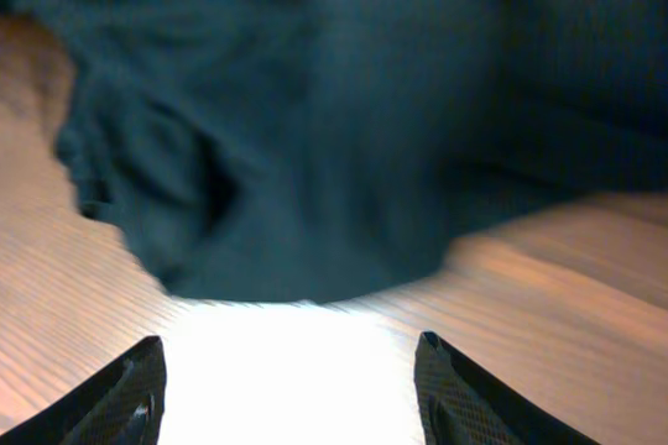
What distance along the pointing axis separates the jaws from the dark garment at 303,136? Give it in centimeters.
Around 12.0 centimeters forward.
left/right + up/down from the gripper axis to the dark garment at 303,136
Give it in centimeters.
Go 0.7 centimeters right and 2.8 centimeters up.
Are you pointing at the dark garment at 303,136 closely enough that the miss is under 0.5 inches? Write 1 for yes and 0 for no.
0
